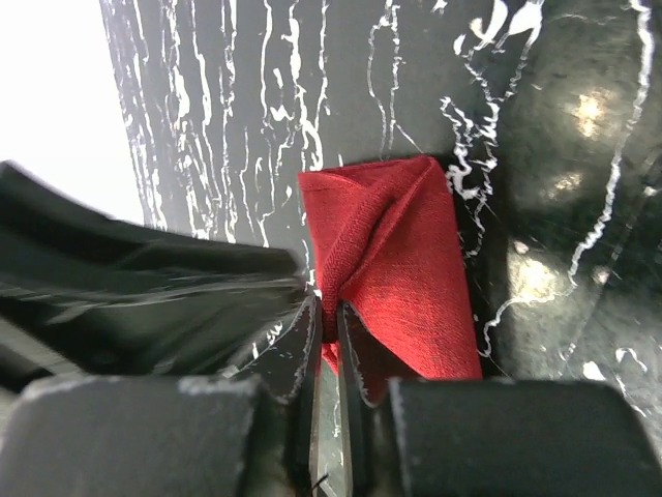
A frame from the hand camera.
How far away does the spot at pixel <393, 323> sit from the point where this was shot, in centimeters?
16.4 centimeters.
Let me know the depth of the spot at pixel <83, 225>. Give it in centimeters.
15.0 centimeters.
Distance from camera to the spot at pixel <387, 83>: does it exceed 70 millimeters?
Yes.
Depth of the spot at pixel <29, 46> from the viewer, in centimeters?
48.9 centimeters.
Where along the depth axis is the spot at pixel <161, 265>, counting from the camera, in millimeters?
165 millimeters.
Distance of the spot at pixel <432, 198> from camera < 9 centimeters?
No.
